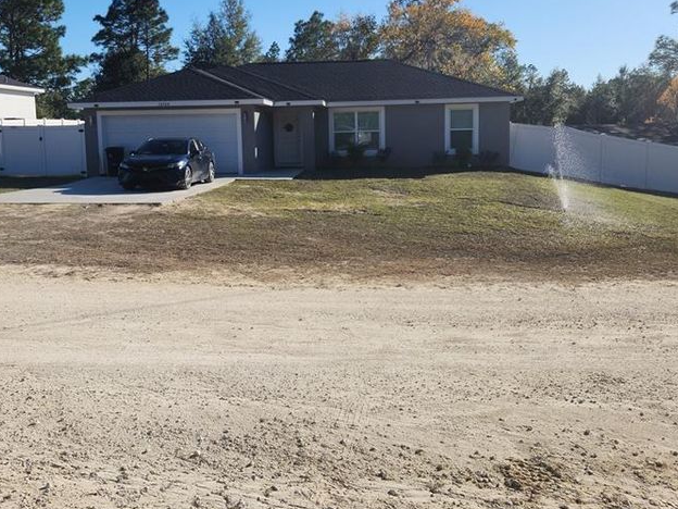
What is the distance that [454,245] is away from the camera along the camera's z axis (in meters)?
12.8

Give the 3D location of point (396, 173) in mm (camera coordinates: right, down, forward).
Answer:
(1870, -2684, 23987)

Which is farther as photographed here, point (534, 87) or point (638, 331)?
point (534, 87)

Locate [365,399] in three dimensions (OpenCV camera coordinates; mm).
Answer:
(185, 1032, 5277)

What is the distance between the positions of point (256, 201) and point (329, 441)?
43.2 feet

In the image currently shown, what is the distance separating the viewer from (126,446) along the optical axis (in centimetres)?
444

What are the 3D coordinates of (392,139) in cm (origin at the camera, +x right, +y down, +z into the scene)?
(194, -418, 2635)

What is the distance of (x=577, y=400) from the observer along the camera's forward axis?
537 centimetres

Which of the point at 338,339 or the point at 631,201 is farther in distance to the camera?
the point at 631,201

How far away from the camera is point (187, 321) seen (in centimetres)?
743

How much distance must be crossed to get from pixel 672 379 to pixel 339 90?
22.2m

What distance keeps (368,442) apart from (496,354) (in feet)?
7.32

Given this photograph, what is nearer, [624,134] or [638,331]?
[638,331]

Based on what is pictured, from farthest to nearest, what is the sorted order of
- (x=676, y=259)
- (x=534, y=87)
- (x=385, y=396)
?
(x=534, y=87) → (x=676, y=259) → (x=385, y=396)

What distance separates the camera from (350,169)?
83.9ft

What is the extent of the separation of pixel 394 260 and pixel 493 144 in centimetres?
1585

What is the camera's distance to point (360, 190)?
64.9 feet

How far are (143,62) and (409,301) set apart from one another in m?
50.1

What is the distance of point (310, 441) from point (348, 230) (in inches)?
374

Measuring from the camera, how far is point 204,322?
7398 millimetres

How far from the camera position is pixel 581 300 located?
8.71 metres

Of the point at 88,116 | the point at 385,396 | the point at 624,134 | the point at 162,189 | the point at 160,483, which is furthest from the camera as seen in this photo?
the point at 624,134

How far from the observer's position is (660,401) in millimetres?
5382
